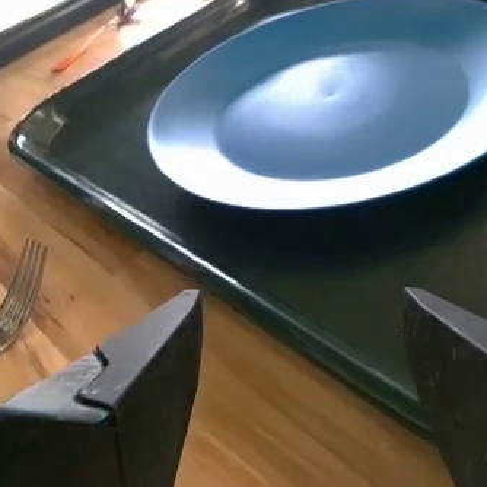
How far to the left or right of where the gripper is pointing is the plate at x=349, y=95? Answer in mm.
48 mm to the right
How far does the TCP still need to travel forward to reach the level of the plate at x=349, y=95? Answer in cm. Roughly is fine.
23 cm
